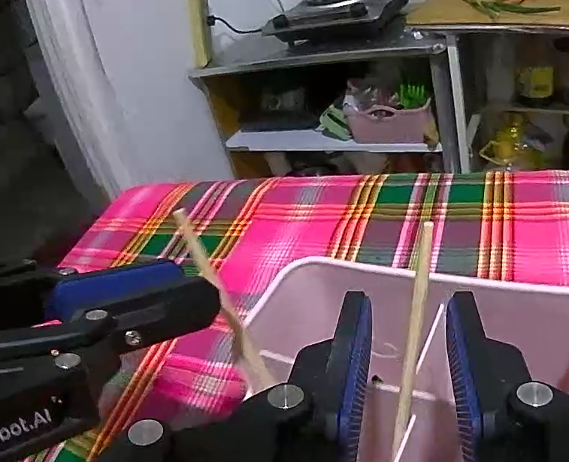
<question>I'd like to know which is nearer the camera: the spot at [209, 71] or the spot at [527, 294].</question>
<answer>The spot at [527, 294]</answer>
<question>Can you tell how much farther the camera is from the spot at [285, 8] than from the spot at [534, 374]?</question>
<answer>~134.4 centimetres</answer>
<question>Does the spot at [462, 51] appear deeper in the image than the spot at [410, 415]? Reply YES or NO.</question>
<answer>YES</answer>
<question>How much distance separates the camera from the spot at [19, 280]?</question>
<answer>~15.6 centimetres</answer>
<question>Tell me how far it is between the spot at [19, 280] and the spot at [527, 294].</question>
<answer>~19.8 centimetres</answer>
